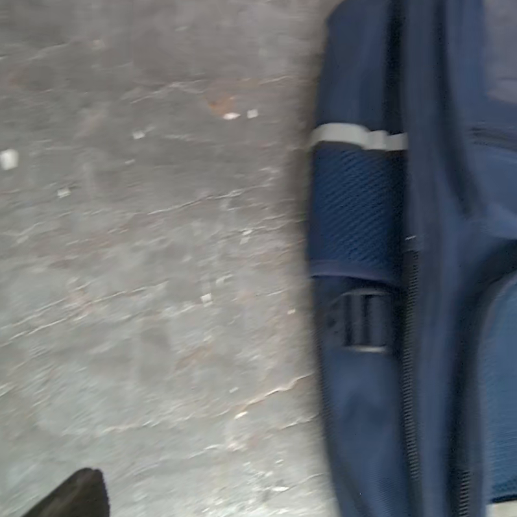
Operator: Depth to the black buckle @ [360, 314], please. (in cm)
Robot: 23.8 cm.
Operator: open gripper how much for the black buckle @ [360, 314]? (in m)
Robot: 0.038 m.
